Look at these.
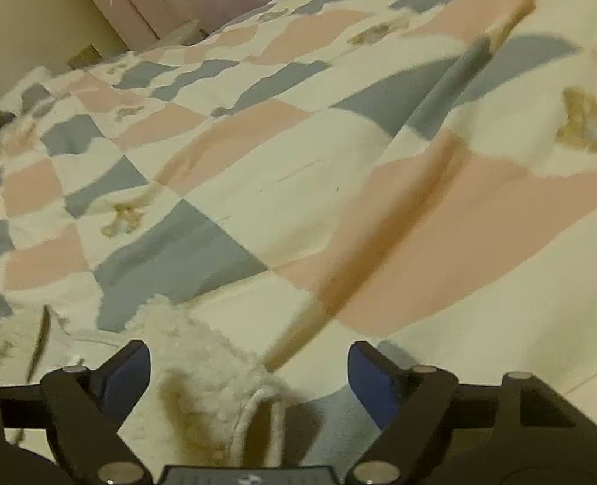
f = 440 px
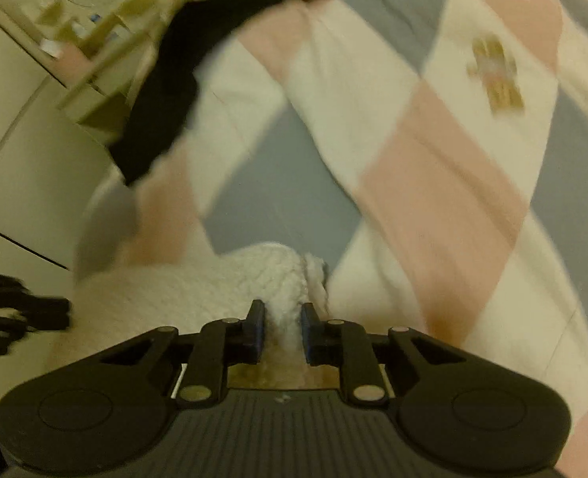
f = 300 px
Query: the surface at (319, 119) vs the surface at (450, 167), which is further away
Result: The surface at (319, 119).
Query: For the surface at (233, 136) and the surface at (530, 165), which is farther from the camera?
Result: The surface at (233, 136).
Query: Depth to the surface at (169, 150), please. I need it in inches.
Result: 13.8 inches.
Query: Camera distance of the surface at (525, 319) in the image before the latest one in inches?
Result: 6.0 inches.
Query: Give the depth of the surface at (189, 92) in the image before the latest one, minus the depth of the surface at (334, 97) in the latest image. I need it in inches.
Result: 15.3 inches.
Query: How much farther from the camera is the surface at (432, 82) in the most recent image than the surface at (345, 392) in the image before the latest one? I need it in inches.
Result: 1.7 inches.
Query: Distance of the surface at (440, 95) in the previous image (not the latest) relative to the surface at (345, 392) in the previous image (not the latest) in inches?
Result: 7.8 inches.
